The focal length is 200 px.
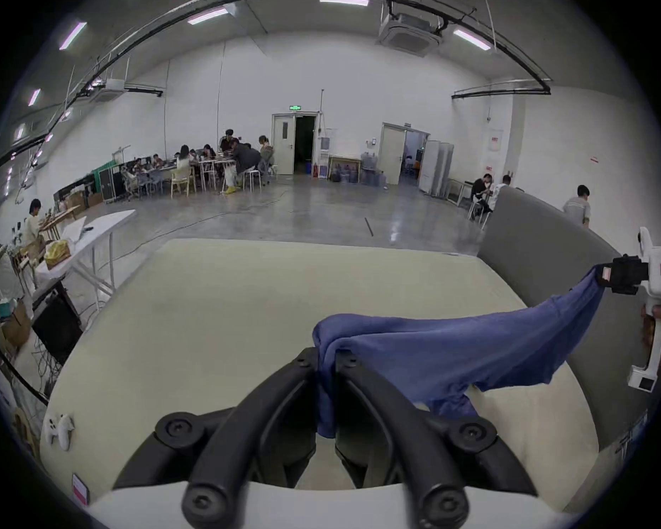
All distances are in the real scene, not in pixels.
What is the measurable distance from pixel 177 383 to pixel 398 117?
7.74 m

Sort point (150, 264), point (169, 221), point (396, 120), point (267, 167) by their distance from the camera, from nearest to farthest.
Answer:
point (150, 264)
point (169, 221)
point (267, 167)
point (396, 120)

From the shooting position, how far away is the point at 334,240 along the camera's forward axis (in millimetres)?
2374

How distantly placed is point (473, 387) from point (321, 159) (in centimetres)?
675.8

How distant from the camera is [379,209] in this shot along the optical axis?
12.273 ft

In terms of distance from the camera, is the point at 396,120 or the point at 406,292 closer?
the point at 406,292

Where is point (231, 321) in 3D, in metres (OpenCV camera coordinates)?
(-0.306, 0.176, 0.560)

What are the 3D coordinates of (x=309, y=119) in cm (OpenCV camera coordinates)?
(-69.1, -476.7, 549.8)

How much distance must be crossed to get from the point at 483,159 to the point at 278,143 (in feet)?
25.79

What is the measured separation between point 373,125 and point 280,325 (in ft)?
23.18

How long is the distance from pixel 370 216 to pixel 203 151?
5.32 m

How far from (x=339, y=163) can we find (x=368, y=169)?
94.8 cm

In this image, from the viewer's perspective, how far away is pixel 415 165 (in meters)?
6.90

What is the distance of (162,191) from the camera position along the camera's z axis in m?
4.12

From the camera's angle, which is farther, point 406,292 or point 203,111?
point 203,111

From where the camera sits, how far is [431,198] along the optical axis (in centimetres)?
564.9

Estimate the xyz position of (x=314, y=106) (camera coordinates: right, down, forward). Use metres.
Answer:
(-0.509, -5.036, 5.125)

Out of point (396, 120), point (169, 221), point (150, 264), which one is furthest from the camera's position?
point (396, 120)

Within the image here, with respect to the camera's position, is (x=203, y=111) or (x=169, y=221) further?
(x=203, y=111)

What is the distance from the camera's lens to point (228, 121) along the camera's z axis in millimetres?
5074

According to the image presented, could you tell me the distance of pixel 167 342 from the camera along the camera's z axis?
43.9cm

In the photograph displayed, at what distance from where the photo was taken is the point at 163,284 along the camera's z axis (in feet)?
2.12

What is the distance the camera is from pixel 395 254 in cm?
101.0
